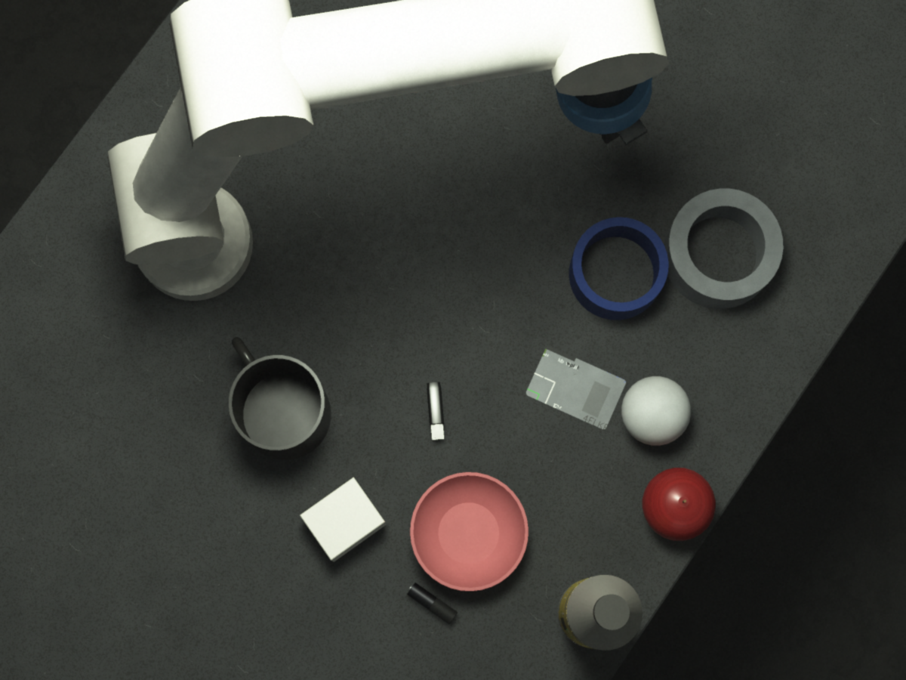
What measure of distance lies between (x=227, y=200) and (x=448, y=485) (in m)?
0.353

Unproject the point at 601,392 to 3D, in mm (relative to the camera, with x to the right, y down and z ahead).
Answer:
(146, 52, 1653)

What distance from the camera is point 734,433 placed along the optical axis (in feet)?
5.408

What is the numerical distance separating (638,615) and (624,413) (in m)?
0.216

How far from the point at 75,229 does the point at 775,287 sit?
27.59 inches

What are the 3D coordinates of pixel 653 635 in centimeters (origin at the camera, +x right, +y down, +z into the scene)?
(27.7, 40.8, 232.0)

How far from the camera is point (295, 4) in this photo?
5.637 feet

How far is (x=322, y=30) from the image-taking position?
120.3cm

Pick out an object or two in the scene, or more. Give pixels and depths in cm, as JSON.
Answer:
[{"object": "box", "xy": [343, 520], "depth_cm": 158.7}, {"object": "card", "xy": [575, 387], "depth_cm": 165.4}]

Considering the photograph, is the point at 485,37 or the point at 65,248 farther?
the point at 65,248

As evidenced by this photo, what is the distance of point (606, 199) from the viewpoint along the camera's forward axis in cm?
168.6

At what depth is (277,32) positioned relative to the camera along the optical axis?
119.3 centimetres

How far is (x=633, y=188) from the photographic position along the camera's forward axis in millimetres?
1688

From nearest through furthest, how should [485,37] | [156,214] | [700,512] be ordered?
[485,37] < [156,214] < [700,512]

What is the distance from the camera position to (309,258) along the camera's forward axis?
1.675 meters

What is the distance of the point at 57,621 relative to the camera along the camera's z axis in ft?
5.296

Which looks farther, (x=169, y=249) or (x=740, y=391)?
(x=740, y=391)

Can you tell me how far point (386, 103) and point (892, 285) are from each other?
1.001 meters
